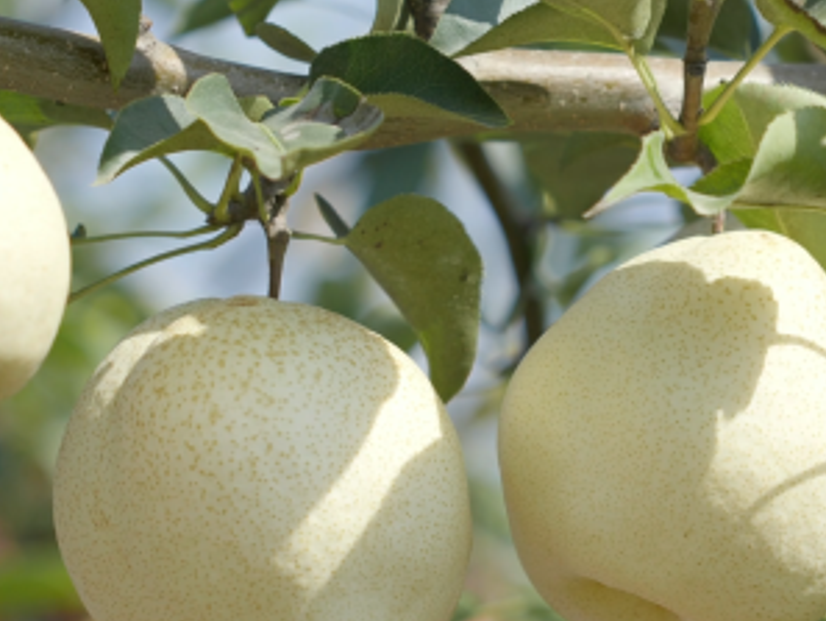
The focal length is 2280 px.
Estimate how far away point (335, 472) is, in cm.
45.6
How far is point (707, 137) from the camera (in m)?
0.50
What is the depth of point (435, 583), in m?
0.47
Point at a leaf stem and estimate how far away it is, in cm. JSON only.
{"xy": [154, 260], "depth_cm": 49.4}
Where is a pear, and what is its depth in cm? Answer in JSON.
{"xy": [262, 511], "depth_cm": 44.9}
